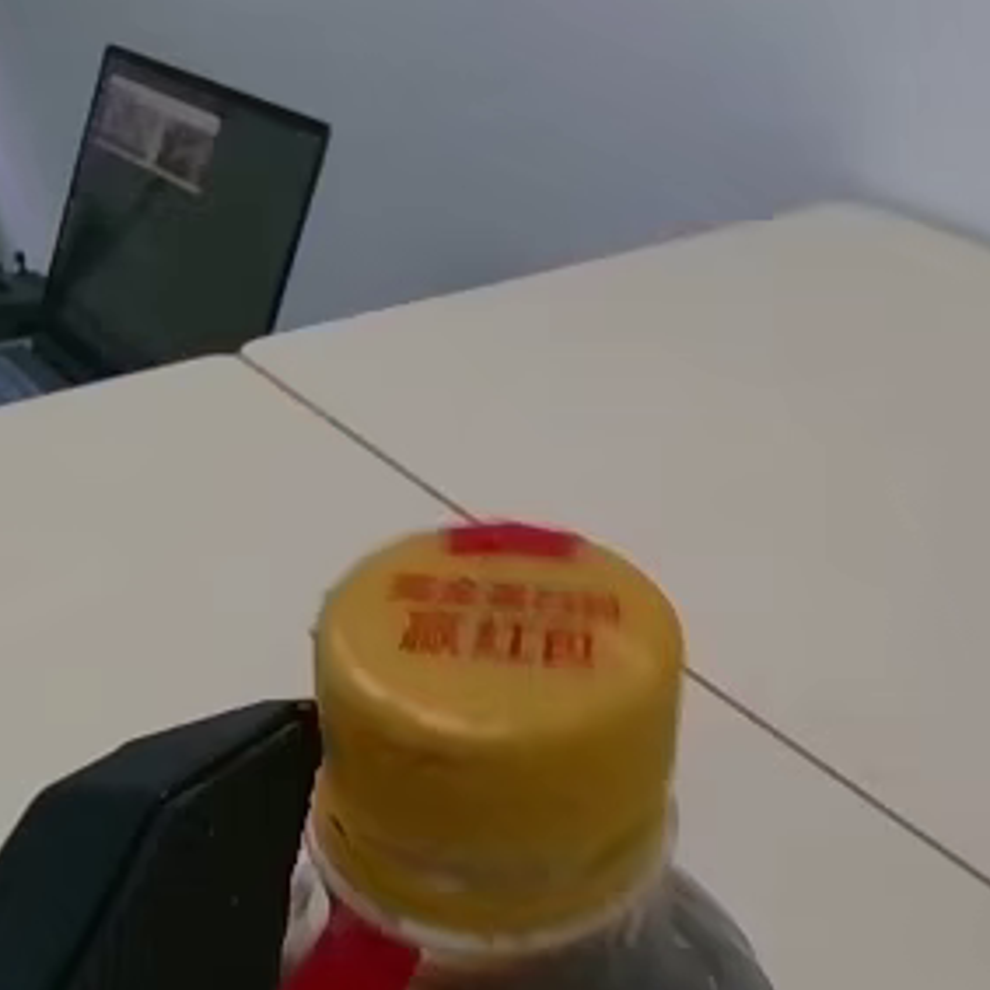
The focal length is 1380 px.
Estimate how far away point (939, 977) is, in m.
0.290
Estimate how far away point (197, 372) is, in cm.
56.1
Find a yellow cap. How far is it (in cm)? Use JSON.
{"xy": [501, 662], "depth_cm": 9.5}
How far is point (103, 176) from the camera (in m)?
0.859
